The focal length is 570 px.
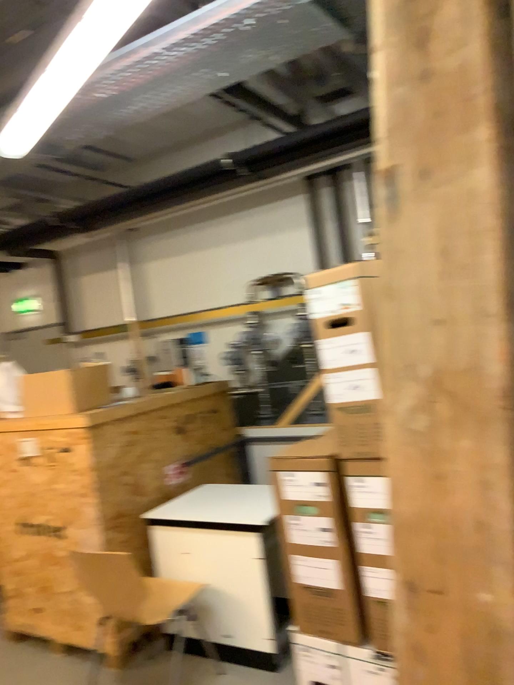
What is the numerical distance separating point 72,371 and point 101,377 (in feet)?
0.57

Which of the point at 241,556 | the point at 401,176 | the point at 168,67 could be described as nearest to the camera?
the point at 401,176

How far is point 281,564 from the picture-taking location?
2490 millimetres

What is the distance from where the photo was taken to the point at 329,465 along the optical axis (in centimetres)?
191

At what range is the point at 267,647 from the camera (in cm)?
252

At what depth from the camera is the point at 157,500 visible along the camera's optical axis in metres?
3.38

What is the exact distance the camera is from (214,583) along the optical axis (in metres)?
2.89

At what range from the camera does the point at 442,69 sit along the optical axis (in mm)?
1064

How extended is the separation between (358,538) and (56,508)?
1956 mm

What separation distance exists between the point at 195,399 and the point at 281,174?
5.43 ft

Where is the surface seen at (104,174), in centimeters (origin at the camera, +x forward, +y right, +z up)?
(450, -120, 127)

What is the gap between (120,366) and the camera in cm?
341

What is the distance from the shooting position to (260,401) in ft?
13.2

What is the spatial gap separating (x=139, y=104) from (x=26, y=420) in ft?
5.88

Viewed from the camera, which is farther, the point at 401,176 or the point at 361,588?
the point at 361,588

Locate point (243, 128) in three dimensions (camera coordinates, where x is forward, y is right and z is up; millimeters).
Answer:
(3678, -79, 1336)

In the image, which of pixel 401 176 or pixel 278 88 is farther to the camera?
pixel 278 88

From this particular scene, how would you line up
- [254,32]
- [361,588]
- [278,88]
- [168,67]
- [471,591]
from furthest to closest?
[278,88] → [168,67] → [254,32] → [361,588] → [471,591]

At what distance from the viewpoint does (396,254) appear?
112cm

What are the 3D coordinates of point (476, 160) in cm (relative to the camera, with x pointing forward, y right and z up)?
(103, 40, 32)

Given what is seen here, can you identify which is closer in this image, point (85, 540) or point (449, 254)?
point (449, 254)

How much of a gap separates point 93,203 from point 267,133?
5.02 feet

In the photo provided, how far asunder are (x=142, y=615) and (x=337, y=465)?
1.43 meters
